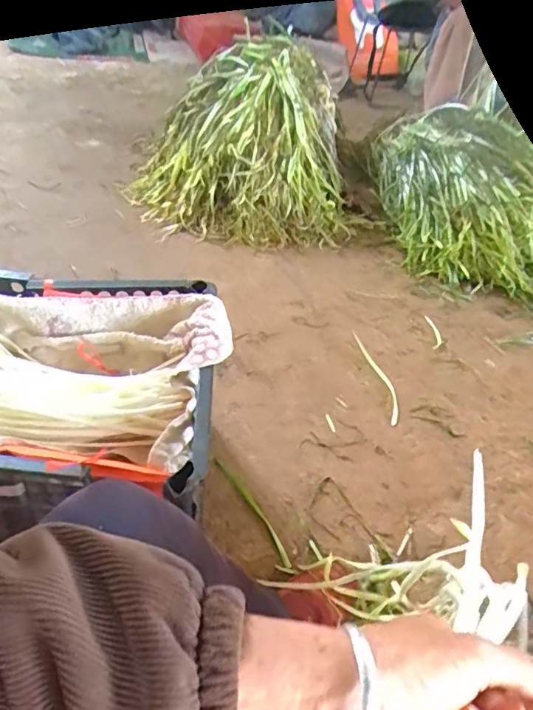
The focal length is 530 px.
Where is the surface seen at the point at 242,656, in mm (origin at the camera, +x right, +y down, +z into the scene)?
(-11, 139, 244)

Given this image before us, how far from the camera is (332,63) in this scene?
2.53 m

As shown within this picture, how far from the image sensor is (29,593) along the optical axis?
0.753ft

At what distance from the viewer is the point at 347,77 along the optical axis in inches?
100.34

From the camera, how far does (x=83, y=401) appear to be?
2.001 feet

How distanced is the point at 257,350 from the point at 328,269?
0.38 metres

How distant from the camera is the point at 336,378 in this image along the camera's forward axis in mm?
1044

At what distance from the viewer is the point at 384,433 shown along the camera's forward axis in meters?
0.94

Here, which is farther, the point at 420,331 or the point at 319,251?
the point at 319,251

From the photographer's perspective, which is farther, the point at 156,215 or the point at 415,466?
the point at 156,215

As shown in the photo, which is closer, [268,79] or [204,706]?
[204,706]

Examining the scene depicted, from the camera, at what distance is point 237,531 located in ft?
2.50

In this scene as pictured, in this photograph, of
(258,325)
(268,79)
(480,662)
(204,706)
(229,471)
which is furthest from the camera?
(268,79)

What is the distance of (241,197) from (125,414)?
94.4cm

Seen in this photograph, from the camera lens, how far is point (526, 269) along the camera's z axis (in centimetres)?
129.8

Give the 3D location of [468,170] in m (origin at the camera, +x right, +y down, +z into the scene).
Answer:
(0.521, -0.476, 1.370)

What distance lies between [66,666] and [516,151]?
149.7cm

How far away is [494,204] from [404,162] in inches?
13.75

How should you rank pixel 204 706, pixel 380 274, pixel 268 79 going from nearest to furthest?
pixel 204 706
pixel 380 274
pixel 268 79

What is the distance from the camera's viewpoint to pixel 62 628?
0.734 feet

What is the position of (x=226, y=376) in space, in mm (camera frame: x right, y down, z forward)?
(-76, 41, 1002)

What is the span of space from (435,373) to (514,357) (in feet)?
0.66

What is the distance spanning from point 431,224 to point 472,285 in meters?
0.20
